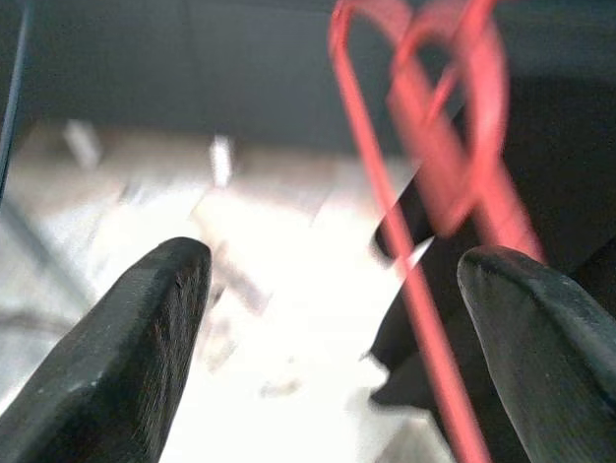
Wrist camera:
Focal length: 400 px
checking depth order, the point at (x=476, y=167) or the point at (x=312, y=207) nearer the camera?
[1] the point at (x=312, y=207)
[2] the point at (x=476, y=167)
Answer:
[2] the point at (x=476, y=167)
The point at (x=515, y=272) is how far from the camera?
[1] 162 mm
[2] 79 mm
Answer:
[2] 79 mm
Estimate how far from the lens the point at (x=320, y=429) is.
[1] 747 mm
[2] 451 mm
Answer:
[1] 747 mm
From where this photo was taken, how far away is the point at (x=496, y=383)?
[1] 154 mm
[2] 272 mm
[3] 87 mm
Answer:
[3] 87 mm
